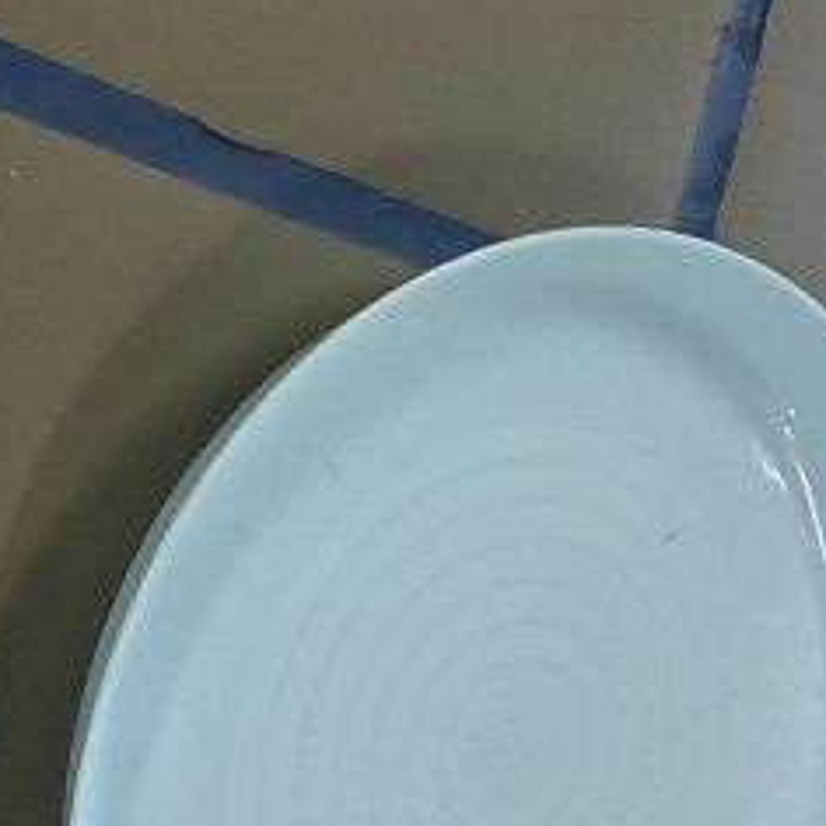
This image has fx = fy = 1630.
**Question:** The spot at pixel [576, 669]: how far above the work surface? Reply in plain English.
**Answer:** It's 0.0 centimeters up.

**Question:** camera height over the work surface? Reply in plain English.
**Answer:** It's 22.3 centimeters up.

